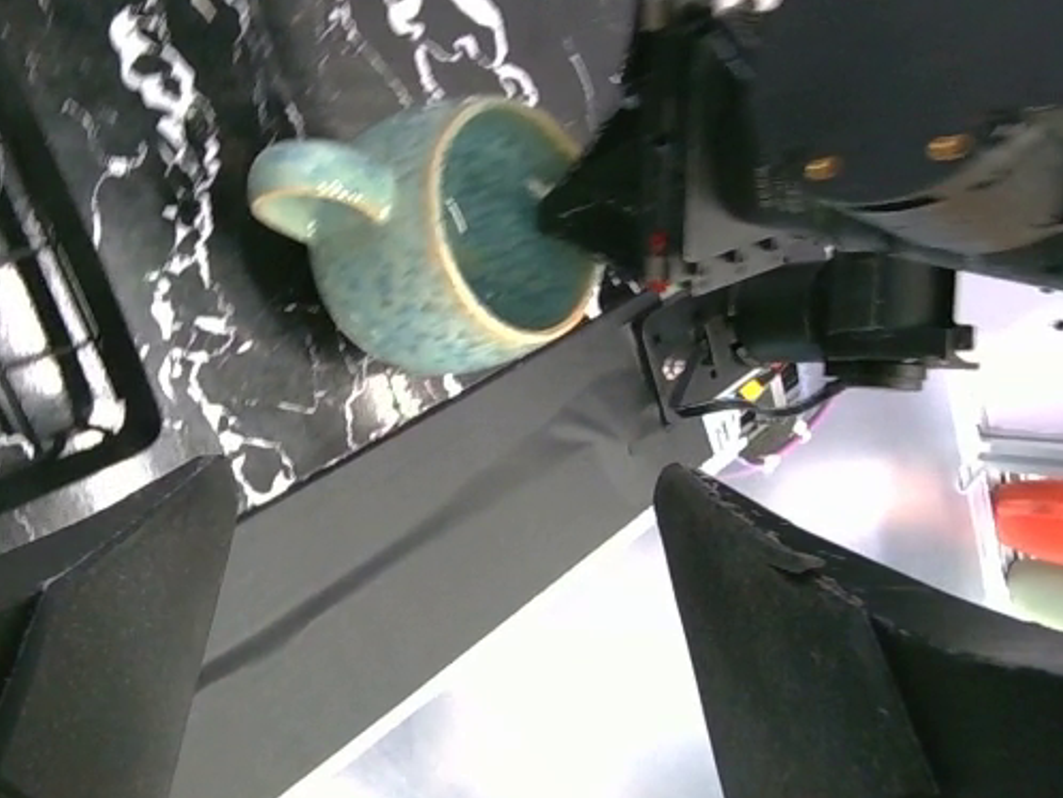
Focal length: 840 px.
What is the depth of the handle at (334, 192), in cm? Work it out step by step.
Real span ≈ 5.0 cm
Opposite edges: (248, 192), (395, 192)
Span in pixels = 395 − 248 = 147 px
Distance from the camera = focal length × real span / span in pixels = 840 × 5.0 / 147 = 28.6 cm
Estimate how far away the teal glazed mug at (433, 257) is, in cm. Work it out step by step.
Real span ≈ 9.7 cm
Opposite edges: (398, 115), (462, 372)
Span in pixels = √((462 − 398)² + (372 − 115)²) = 265 px
Distance from the camera = focal length × real span / span in pixels = 840 × 9.7 / 265 = 30.7 cm
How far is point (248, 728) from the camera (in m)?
0.353
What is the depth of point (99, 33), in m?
0.316
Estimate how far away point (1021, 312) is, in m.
0.386
